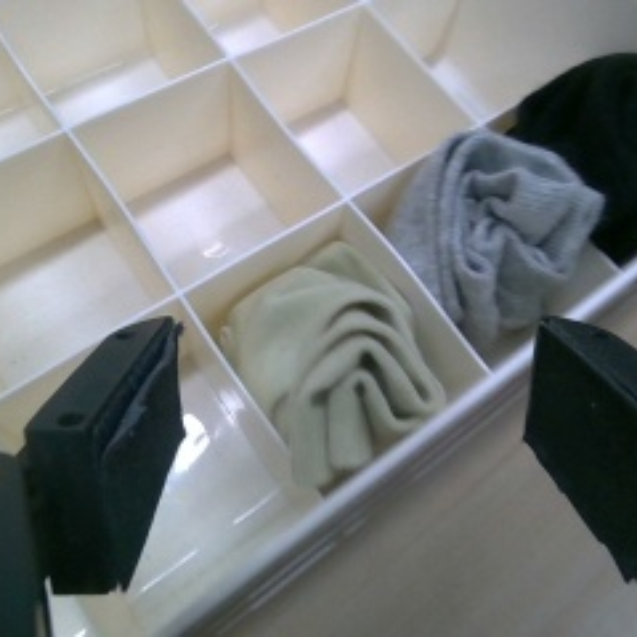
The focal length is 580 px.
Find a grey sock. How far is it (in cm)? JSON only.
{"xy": [497, 213], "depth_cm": 15.5}
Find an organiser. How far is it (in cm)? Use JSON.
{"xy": [41, 171], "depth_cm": 17.4}
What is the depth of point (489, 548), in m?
0.184
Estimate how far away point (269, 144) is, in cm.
19.2
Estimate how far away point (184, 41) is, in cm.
20.7
